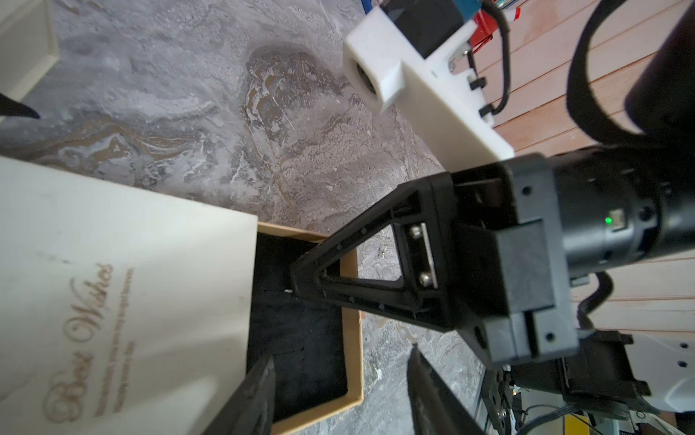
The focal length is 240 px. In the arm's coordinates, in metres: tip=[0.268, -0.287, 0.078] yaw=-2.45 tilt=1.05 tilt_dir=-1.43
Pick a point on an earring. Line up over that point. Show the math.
Earring: pixel (288, 291)
Spot straight below the gripper: (266, 348)
Gap right in the picture ≈ -0.001 m
Gap up in the picture ≈ 0.028 m
Picture right, in the arm's axes = (cos(yaw), sin(yaw)) = (cos(-2.45), sin(-2.45)) = (-0.770, -0.638)
Picture up, in the arm's axes = (-sin(yaw), cos(yaw)) = (0.638, -0.770)
Move = gap right × picture right + gap up × picture up = -0.001 × (-0.770, -0.638) + 0.028 × (0.638, -0.770) = (0.019, -0.021) m
Target = tip + move = (0.268, -0.287) + (0.019, -0.021) = (0.287, -0.308) m
Length of the move = √(0.019² + (-0.021)²) = 0.028 m
Lined up before the move (within 0.02 m)? 0.028 ≥ 0.02, so no
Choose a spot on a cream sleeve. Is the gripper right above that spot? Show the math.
Cream sleeve: pixel (132, 282)
Spot straight below the gripper: (266, 348)
Gap right in the picture ≈ -0.068 m
Gap up in the picture ≈ 0.025 m
Picture right, in the arm's axes = (cos(yaw), sin(yaw)) = (cos(-2.45), sin(-2.45)) = (-0.770, -0.638)
Picture up, in the arm's axes = (-sin(yaw), cos(yaw)) = (0.638, -0.770)
Move = gap right × picture right + gap up × picture up = -0.068 × (-0.770, -0.638) + 0.025 × (0.638, -0.770) = (0.068, 0.024) m
Target = tip + move = (0.268, -0.287) + (0.068, 0.024) = (0.336, -0.263) m
Length of the move = √(0.068² + 0.024²) = 0.072 m
Lined up (within 0.02 m)? 0.072 ≥ 0.02, so no
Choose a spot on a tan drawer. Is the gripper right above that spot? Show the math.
Tan drawer: pixel (351, 339)
Spot straight below the gripper: (266, 348)
Gap right in the picture ≈ 0.042 m
Gap up in the picture ≈ 0.004 m
Picture right, in the arm's axes = (cos(yaw), sin(yaw)) = (cos(-2.45), sin(-2.45)) = (-0.770, -0.638)
Picture up, in the arm's axes = (-sin(yaw), cos(yaw)) = (0.638, -0.770)
Move = gap right × picture right + gap up × picture up = 0.042 × (-0.770, -0.638) + 0.004 × (0.638, -0.770) = (-0.030, -0.030) m
Target = tip + move = (0.268, -0.287) + (-0.030, -0.030) = (0.238, -0.317) m
Length of the move = √((-0.030)² + (-0.030)²) = 0.042 m
Lined up (within 0.02 m)? 0.042 ≥ 0.02, so no
